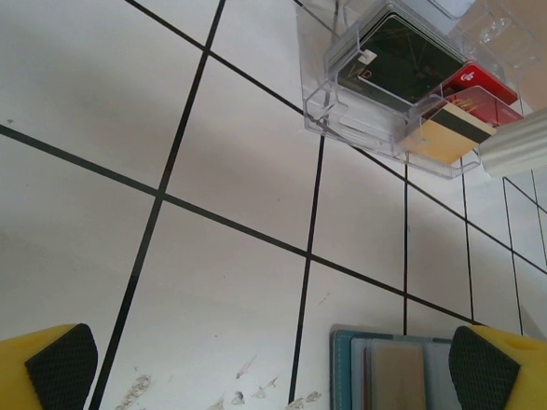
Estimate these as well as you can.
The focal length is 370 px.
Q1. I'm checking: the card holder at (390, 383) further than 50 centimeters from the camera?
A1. no

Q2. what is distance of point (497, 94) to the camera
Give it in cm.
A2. approximately 30.6 centimeters

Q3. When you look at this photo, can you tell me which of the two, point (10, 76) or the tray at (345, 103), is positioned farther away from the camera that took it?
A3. the tray at (345, 103)

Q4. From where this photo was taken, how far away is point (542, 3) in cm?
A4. approximately 50.4 centimeters

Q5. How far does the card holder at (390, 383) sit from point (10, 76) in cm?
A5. approximately 25.8 centimeters

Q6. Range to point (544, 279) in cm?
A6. approximately 46.0 centimeters

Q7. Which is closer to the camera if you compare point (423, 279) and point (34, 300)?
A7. point (34, 300)

